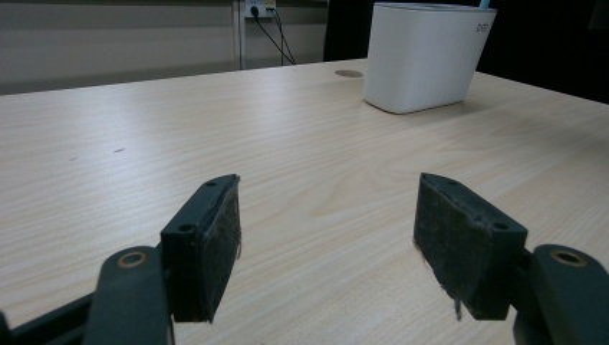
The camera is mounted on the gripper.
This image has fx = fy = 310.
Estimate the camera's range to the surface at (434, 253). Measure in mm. It's roughly 92 millimeters from the lens.
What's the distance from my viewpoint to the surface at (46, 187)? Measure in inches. Estimated at 8 inches.
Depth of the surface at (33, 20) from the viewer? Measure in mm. Close to 1118 millimeters.
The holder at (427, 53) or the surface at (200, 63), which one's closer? The holder at (427, 53) is nearer the lens.
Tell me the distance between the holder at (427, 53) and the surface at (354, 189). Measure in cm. The distance is about 19 centimeters.
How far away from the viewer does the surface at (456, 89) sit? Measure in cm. 39 centimeters or so.
